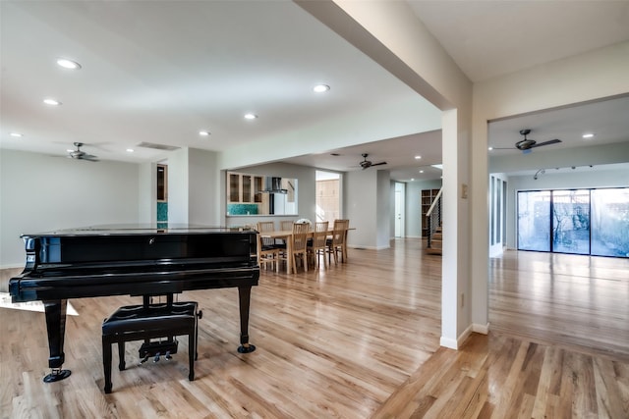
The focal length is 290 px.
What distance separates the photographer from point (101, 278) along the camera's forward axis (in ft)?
6.73

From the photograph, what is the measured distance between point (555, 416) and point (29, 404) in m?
3.23

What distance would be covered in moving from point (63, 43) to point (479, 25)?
3145 millimetres

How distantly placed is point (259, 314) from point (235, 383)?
134cm

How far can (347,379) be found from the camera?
208cm

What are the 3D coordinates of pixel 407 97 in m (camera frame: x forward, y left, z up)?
(3.51, -1.14, 1.37)

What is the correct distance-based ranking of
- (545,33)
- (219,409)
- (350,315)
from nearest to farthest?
(219,409) → (545,33) → (350,315)

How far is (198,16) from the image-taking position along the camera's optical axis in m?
1.96

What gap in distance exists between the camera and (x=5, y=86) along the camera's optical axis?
303 centimetres

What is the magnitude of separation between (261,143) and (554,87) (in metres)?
4.45

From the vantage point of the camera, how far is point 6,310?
11.6 ft

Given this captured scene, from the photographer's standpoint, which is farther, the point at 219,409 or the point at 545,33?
the point at 545,33

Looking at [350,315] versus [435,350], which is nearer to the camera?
[435,350]

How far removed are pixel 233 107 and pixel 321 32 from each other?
190 centimetres

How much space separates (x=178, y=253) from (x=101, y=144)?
482 cm

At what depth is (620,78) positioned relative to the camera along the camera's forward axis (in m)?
2.18

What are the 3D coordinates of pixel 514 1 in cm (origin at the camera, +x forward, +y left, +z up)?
(179, -125, 130)

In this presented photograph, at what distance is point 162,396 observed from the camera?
189cm

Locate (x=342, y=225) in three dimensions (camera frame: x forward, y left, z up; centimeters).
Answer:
(668, -65, -37)

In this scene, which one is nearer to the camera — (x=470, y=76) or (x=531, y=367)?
(x=531, y=367)

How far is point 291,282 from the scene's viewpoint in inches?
193

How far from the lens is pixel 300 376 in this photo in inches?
83.6

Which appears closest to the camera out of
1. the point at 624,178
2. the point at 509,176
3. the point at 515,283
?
the point at 515,283
